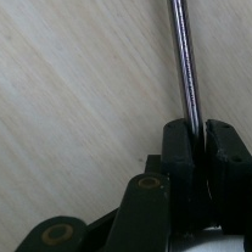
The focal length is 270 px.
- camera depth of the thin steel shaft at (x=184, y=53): 8 cm.
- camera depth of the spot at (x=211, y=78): 11 cm.
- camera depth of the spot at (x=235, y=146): 8 cm.
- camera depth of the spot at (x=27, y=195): 12 cm.
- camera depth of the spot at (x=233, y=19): 11 cm.
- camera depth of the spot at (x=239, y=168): 7 cm.
